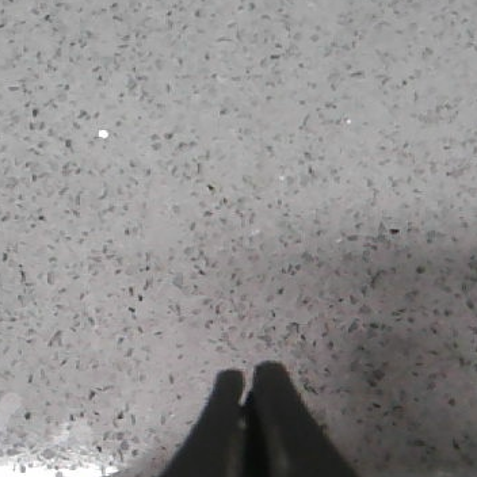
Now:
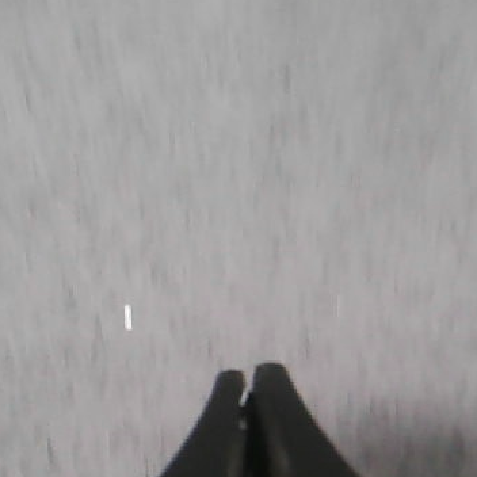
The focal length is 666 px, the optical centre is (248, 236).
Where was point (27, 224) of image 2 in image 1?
out of view
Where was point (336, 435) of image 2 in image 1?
[341, 260]
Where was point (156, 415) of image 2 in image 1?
[140, 238]
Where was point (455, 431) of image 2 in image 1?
[474, 253]
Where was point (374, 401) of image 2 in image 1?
[384, 224]
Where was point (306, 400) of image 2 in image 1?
[309, 222]
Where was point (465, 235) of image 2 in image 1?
out of view
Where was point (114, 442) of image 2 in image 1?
[94, 267]
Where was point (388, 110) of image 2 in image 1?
out of view
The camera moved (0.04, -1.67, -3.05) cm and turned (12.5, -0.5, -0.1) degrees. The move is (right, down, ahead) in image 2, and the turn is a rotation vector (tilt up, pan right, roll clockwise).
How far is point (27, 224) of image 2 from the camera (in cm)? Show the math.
Match in image 1: out of view, so can't triangulate
Estimated depth: about 26.5 cm
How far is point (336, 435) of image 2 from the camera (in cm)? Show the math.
Match in image 1: (341, 260)
Lens distortion: small
With the camera's turn undone = (341, 260) rotated by (-12.5, 0.5, 0.1) degrees = (350, 409)
Disparity in y = 409 - 435 = -26 px
Pixels from centre = 409 - 236 = 173 px
Depth = (focal length * move down - pixels from centre * move ahead) / disparity = (666 * (-1.67) - 173 * (-3.05)) / (-26) = (-1112.22 - (-527.65)) / (-26) = -584.57 / (-26) = 22.5 cm
